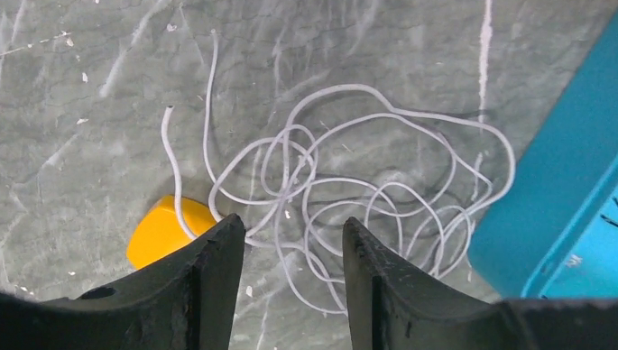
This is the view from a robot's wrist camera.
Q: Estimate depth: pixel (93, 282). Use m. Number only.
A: 0.211
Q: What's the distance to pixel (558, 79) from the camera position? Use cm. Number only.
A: 21.2
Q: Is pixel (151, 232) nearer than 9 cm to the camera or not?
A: Nope
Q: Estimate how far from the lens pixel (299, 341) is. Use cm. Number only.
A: 24.1
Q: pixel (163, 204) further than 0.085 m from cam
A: Yep
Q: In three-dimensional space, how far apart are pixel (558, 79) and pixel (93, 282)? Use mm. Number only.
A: 278
